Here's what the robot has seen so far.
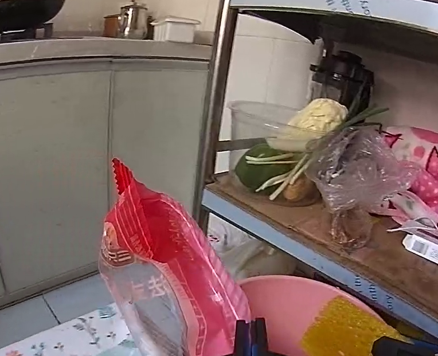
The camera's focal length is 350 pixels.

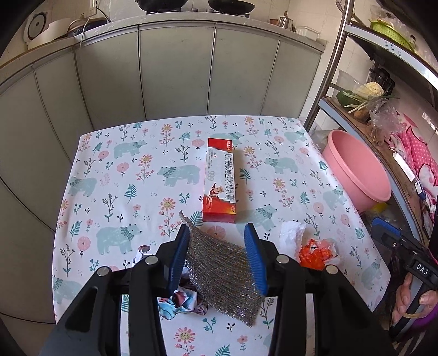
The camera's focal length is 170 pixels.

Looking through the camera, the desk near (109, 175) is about 23.1 centimetres away.
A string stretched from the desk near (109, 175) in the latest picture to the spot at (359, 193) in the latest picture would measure 45.7 centimetres.
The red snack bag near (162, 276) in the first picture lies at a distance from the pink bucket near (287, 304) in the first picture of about 31.7 centimetres.
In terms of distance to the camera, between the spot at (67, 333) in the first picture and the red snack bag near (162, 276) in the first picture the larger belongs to the spot at (67, 333) in the first picture.
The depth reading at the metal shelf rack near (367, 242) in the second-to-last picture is 52.0 centimetres.
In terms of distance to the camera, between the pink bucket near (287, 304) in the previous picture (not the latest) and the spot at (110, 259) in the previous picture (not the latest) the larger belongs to the pink bucket near (287, 304) in the previous picture (not the latest).
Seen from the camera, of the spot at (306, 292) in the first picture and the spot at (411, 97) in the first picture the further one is the spot at (411, 97) in the first picture.
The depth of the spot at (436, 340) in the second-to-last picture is 38.6 centimetres.
